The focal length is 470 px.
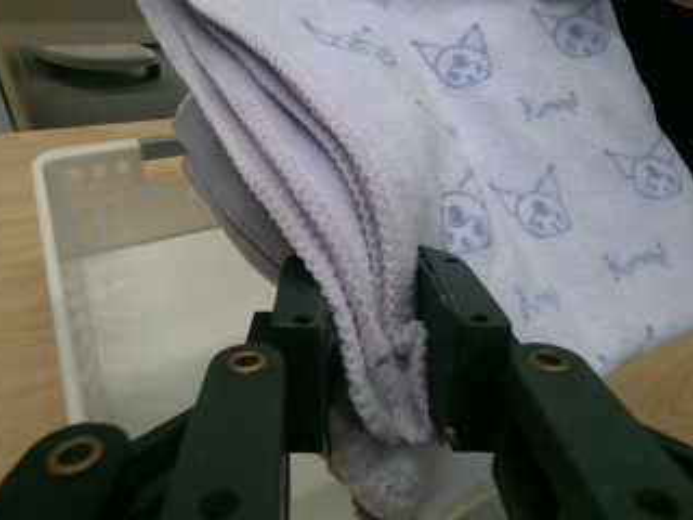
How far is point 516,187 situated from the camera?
15.7cm

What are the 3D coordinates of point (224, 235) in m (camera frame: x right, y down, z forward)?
(-0.100, -0.020, 0.378)

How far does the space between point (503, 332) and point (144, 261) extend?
0.32 metres

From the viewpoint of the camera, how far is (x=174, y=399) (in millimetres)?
271

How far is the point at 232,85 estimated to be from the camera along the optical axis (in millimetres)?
90

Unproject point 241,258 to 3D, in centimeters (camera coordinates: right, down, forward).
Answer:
(-8.2, -0.1, 36.2)

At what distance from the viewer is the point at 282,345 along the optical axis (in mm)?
74

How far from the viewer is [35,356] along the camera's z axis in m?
0.28

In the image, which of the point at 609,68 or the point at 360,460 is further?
the point at 609,68

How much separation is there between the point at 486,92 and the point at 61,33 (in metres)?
1.39

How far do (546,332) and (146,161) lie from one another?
0.29 metres

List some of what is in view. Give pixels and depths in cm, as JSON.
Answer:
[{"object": "folded layers", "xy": [373, 326], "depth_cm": 8.9}]

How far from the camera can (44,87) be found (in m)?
1.60

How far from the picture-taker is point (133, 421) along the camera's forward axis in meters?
0.26

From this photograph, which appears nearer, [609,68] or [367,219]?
[367,219]

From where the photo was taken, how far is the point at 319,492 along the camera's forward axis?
248 mm

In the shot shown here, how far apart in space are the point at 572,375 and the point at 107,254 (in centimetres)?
34.6

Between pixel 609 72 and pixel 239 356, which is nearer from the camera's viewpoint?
pixel 239 356
